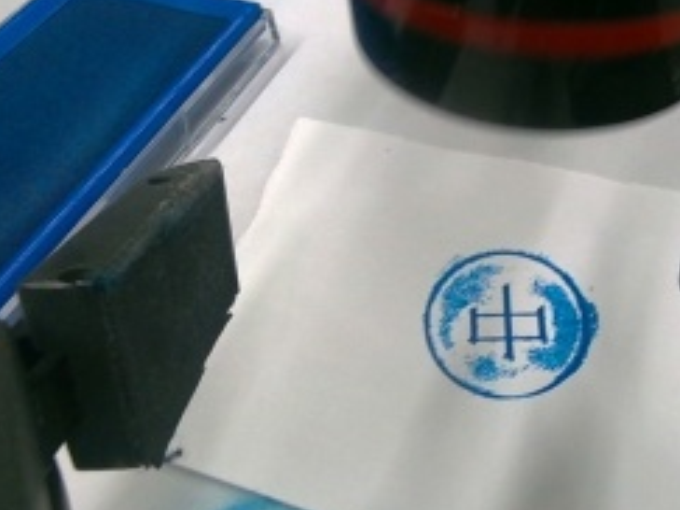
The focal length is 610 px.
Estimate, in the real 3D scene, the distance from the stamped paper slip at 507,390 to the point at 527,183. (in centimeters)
6.1
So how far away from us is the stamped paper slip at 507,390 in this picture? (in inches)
5.4
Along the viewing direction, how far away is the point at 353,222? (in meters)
0.171
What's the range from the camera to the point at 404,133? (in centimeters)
18.6
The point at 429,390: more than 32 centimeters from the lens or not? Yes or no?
No
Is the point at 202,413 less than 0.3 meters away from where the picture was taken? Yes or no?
Yes
